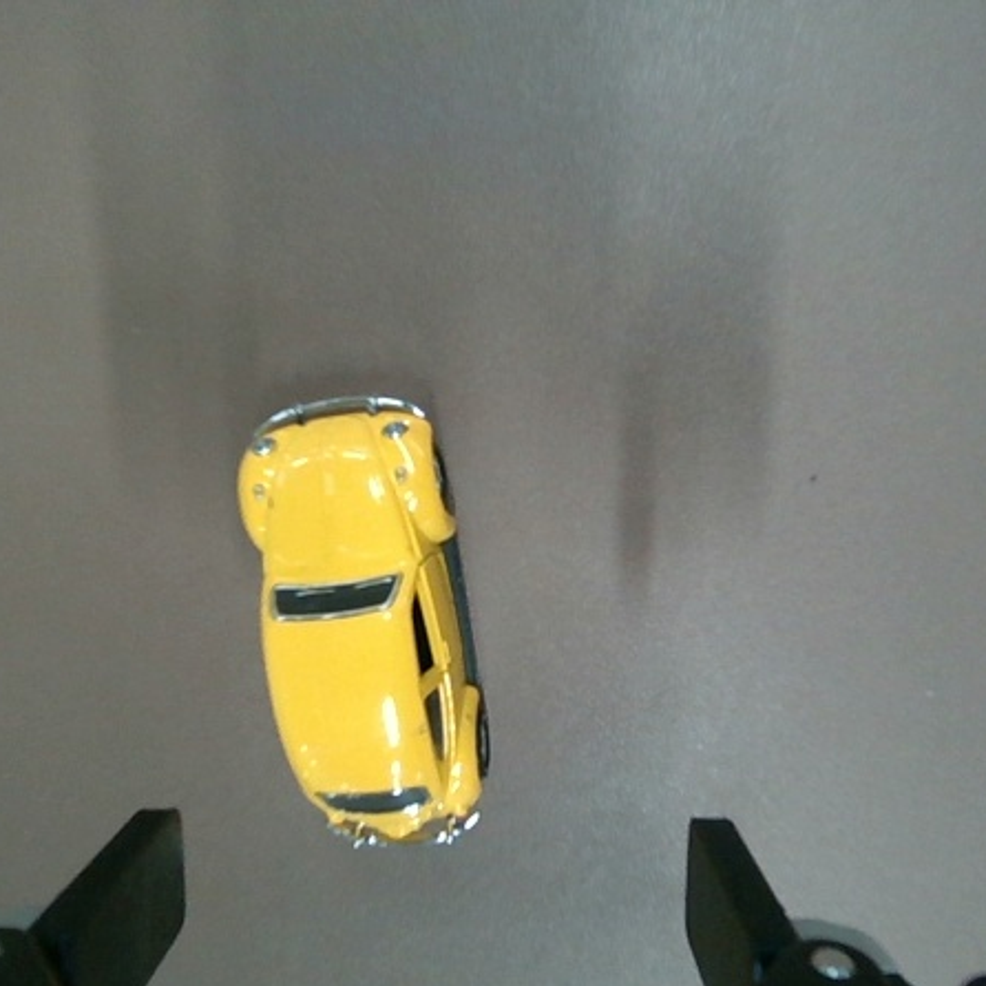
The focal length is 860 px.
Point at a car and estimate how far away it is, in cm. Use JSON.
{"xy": [363, 631], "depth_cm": 18.6}
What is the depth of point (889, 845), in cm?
22.2
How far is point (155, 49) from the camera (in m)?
0.197
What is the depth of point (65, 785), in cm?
24.5
